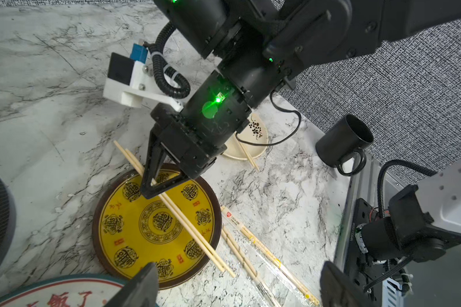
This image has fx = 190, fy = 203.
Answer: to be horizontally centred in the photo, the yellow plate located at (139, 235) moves right.
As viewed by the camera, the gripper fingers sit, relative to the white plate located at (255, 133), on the left.
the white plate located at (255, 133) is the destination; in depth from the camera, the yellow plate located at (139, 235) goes farther
